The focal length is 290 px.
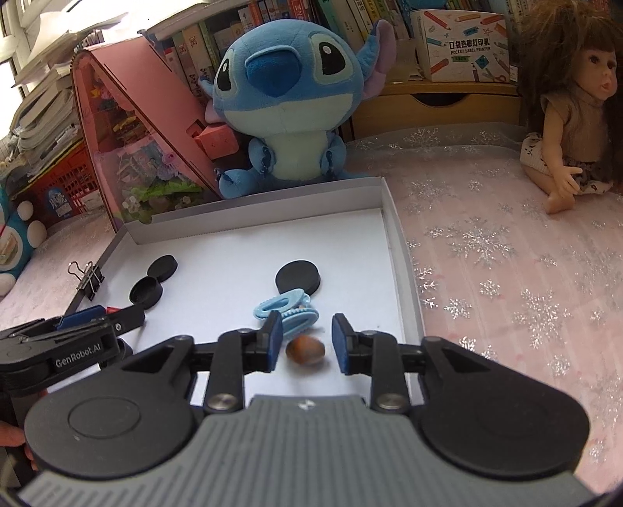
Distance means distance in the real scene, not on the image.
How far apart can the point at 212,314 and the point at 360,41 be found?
1.216ft

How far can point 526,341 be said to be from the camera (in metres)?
0.140

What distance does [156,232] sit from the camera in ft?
0.994

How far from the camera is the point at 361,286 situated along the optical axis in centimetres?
20.4

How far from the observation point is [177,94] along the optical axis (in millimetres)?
284

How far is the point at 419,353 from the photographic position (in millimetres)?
84

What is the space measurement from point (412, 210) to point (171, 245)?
25.3cm

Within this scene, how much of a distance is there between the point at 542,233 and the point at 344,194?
0.191 m

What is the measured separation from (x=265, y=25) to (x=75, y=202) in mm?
478

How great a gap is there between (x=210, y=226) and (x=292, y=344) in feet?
0.567

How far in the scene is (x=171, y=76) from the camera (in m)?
0.281

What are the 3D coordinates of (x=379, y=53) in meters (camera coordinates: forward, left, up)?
(0.254, -0.078, 0.209)

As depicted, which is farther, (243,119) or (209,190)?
(209,190)

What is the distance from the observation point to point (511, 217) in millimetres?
219

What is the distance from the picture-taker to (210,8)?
258 millimetres

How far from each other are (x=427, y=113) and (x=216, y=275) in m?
0.302

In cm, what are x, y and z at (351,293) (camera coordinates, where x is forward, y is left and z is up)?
(20.2, -3.1, -3.2)

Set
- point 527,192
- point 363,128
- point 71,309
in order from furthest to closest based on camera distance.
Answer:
point 363,128, point 527,192, point 71,309

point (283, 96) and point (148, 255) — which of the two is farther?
point (148, 255)

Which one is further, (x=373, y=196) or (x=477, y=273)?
(x=373, y=196)

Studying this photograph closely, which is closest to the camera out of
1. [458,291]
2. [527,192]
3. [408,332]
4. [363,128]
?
[408,332]

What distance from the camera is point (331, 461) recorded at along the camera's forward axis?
4.0cm

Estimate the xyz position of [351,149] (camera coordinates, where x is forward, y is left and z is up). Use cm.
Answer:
(32.9, -5.2, 11.7)
